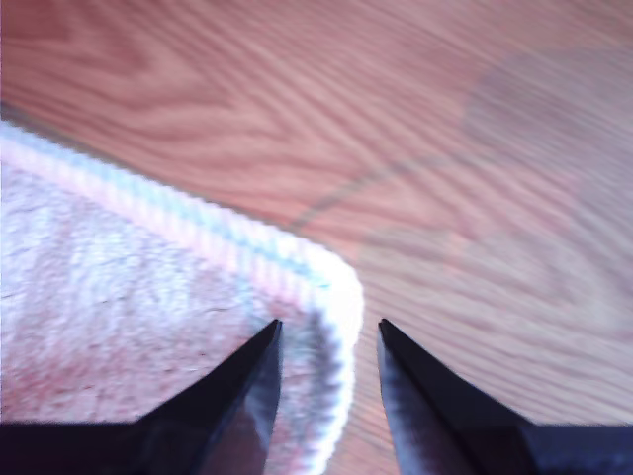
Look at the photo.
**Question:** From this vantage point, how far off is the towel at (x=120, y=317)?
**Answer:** 16.8 centimeters

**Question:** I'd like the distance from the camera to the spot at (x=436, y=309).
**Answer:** 16.1 centimeters

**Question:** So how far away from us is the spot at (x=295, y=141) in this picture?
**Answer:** 16.2 centimeters

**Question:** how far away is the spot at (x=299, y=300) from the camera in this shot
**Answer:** 15.6 centimeters

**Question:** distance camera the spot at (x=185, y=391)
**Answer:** 8.9 centimeters

